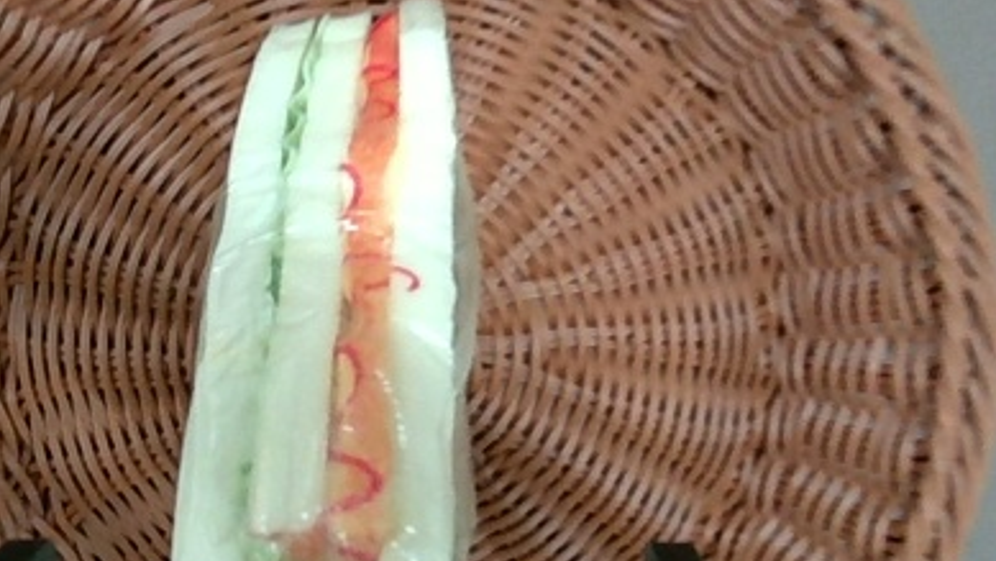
### Does going left move the gripper away from the basket at (733, 252)?
yes

### Which way must the sandwich at (331, 329) move to reach the basket at (733, 252), left or right?
right

